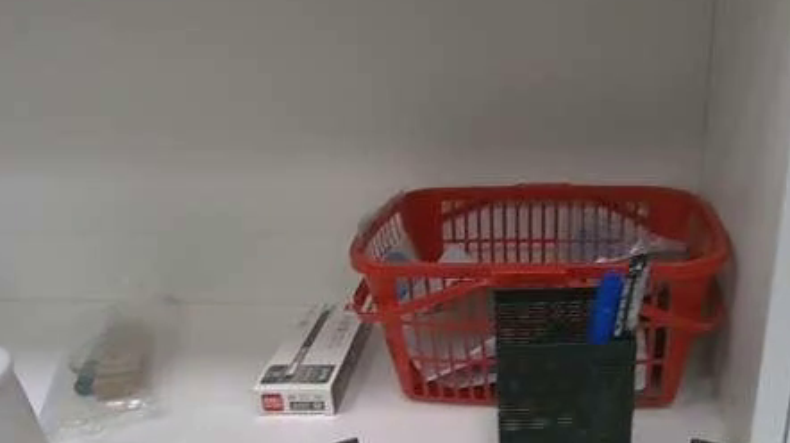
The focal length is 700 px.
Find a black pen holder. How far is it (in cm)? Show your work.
Position in the image: (565, 390)
Opposite edges: (499, 400), (633, 400)
Span in the image = 633 - 499 = 134 px
Physical span: about 7.0 cm
Depth = focal length * physical span / span in the image = 700 * 7.0 / 134 = 36.6 cm
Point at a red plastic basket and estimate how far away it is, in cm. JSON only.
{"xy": [529, 234], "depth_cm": 60.0}
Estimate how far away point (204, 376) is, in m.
0.552
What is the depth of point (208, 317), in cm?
65.3
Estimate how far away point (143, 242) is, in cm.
66.1
